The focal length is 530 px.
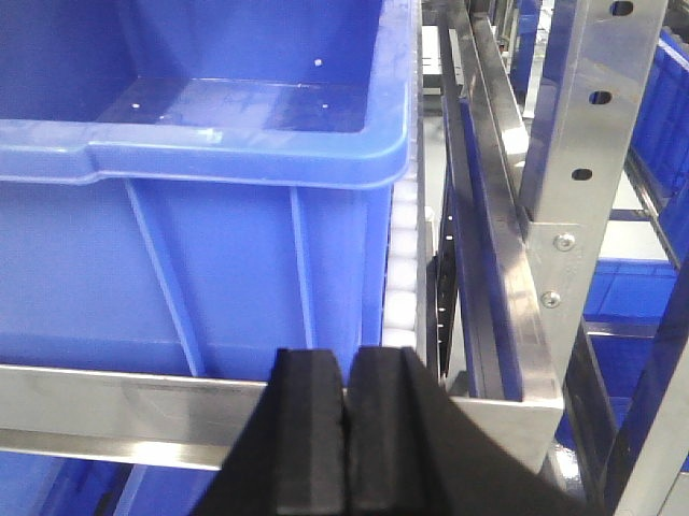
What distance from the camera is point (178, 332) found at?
26.7 cm

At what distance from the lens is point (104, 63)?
589 mm

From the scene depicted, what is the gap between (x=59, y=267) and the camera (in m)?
0.253

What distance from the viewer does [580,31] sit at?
0.304 metres

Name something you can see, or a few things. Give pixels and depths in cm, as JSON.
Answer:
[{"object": "steel rail", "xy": [129, 398], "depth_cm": 29.6}, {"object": "steel upright post", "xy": [571, 161], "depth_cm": 34.3}, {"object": "blue bin", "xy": [215, 161], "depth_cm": 19.4}]

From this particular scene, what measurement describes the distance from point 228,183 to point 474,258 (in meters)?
0.275

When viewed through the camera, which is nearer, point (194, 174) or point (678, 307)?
point (194, 174)

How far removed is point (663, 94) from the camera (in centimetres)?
74.5

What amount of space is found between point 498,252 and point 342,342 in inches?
6.06

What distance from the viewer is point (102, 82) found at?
0.589 metres

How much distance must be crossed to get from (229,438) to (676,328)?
0.317 meters

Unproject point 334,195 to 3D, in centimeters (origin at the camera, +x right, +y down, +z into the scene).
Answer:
(-0.3, -1.7, 20.8)

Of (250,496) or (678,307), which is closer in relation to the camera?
(250,496)

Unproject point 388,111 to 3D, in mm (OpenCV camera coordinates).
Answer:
(18, -52, 215)

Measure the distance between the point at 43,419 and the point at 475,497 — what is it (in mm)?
321

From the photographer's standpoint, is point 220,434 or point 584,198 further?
point 584,198

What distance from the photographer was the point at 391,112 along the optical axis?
0.215m

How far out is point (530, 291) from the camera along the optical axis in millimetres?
329
